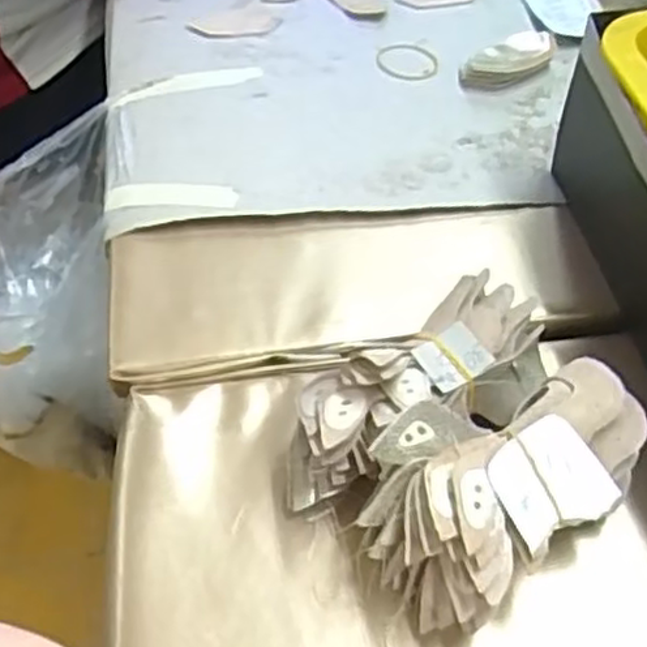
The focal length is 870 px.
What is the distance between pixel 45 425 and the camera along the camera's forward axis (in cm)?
67.3

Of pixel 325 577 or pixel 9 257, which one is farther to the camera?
pixel 9 257

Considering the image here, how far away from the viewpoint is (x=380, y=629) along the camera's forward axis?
37.8cm

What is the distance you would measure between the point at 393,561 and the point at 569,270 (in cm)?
22.0

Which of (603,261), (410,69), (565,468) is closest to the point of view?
(565,468)

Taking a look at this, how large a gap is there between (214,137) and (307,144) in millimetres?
61

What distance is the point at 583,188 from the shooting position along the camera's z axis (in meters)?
0.514

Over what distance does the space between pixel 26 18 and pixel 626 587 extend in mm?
682

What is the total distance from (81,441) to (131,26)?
321 millimetres

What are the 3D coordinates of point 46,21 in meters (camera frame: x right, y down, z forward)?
(-0.247, -0.270, 0.785)

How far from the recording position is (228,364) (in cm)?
46.6

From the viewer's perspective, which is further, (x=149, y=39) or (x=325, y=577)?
(x=149, y=39)

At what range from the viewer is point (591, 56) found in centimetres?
45.2

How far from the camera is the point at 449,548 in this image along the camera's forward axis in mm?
345

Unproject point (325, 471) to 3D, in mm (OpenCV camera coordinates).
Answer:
(1, 68, 405)

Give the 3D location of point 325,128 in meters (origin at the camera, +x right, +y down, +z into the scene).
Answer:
(0.001, -0.128, 0.571)

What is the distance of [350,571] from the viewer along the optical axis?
40.2 cm

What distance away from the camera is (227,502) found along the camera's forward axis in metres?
0.423

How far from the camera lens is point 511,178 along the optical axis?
550 mm

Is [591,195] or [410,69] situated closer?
[591,195]

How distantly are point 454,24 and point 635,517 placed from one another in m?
0.396

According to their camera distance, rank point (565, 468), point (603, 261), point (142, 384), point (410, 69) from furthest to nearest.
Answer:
1. point (410, 69)
2. point (603, 261)
3. point (142, 384)
4. point (565, 468)

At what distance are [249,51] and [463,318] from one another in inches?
12.19
